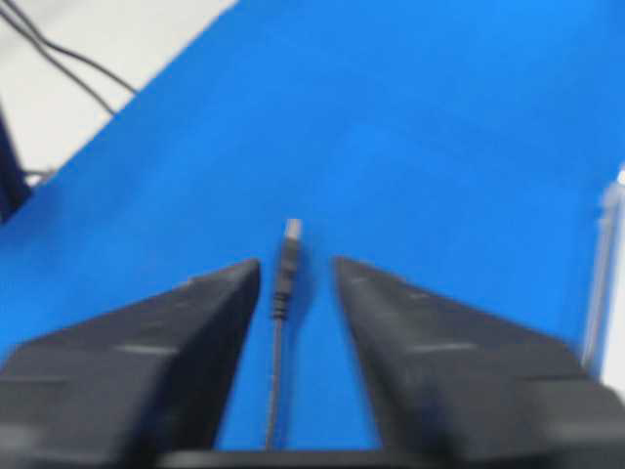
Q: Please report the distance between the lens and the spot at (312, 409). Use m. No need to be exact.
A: I'd estimate 0.24 m.
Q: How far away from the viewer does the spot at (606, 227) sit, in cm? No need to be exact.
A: About 32 cm.
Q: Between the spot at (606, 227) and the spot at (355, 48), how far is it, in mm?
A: Looks like 180 mm.
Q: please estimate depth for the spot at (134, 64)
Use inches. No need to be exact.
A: It's 15 in away.
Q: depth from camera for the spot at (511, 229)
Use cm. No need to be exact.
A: Approximately 31 cm.
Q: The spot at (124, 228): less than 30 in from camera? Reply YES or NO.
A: YES
